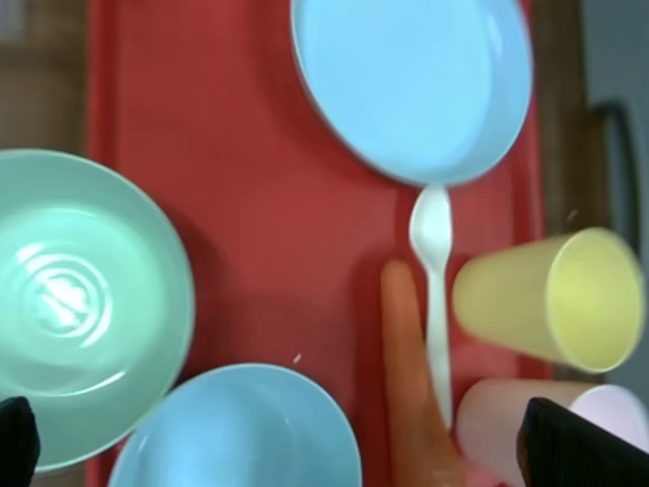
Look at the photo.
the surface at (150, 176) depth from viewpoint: 10.1 in
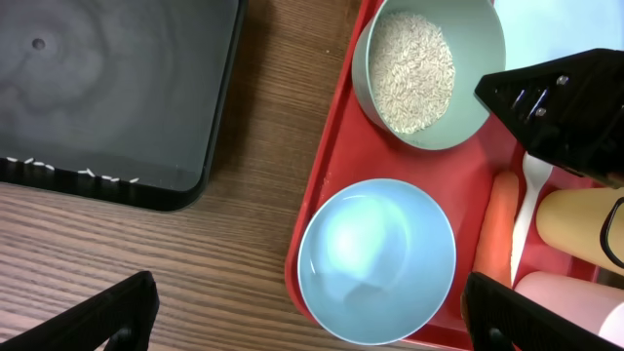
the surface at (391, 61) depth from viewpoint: 10.0 in
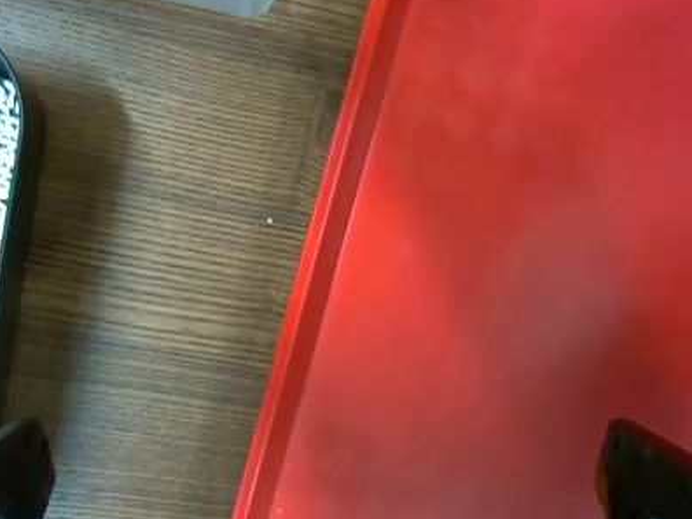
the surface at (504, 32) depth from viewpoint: 7.8 in
